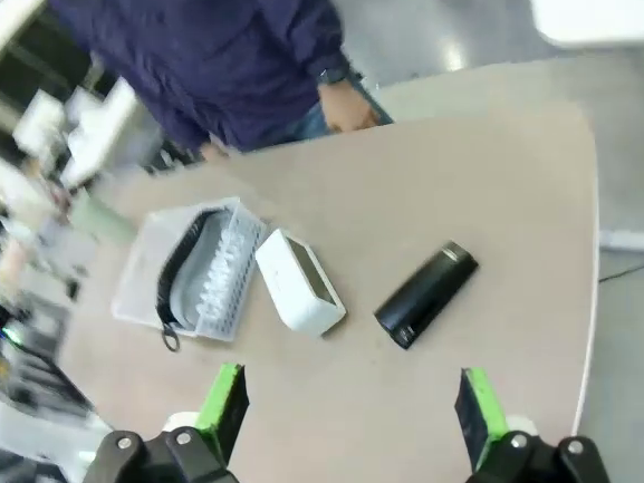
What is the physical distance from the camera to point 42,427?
73.9 centimetres

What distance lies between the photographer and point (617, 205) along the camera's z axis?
3.406ft

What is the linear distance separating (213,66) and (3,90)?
5342mm

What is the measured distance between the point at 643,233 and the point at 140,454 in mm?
1338

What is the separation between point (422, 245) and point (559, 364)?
0.204 metres

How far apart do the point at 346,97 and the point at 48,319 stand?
258.4 centimetres

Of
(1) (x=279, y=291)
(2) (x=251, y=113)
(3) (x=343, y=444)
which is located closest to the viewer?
(3) (x=343, y=444)

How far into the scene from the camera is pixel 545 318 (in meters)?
0.339

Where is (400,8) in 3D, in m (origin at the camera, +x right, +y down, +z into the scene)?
(0.379, -1.149, 1.734)

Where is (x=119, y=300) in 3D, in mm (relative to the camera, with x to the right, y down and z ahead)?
(-382, 110, 694)

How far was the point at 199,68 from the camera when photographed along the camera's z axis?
25.39 inches

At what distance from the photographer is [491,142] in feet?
1.488

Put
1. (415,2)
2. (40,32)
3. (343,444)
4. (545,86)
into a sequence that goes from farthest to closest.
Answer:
(40,32), (415,2), (545,86), (343,444)

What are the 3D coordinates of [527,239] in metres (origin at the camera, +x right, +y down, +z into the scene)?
(0.212, -0.003, 0.381)

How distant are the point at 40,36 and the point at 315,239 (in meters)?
5.682

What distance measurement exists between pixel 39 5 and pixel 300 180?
5568mm

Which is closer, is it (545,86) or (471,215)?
(471,215)

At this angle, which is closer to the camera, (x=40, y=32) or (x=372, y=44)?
(x=372, y=44)

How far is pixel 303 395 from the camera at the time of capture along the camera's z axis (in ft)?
1.510

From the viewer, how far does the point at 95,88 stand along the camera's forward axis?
4347 mm

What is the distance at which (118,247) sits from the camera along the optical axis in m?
0.969

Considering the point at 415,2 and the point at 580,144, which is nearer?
the point at 580,144

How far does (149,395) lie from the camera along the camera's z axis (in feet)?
2.075
